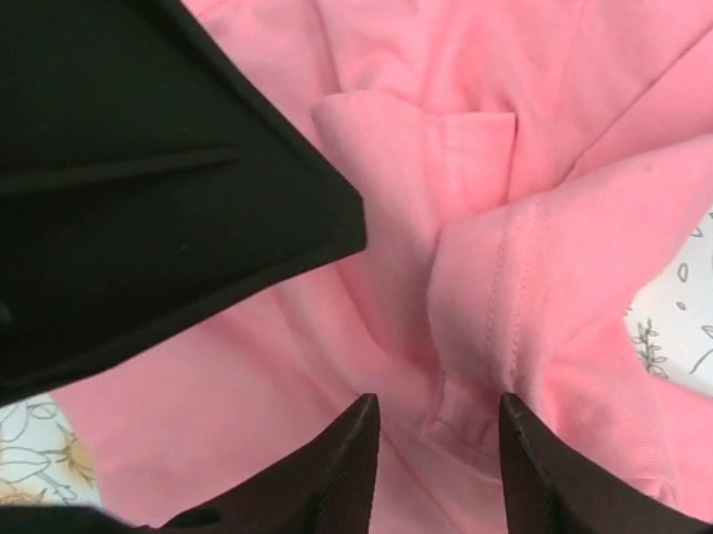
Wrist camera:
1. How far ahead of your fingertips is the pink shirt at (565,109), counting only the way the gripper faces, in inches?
4.0 in
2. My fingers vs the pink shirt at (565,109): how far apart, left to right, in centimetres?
right by 4.2 cm
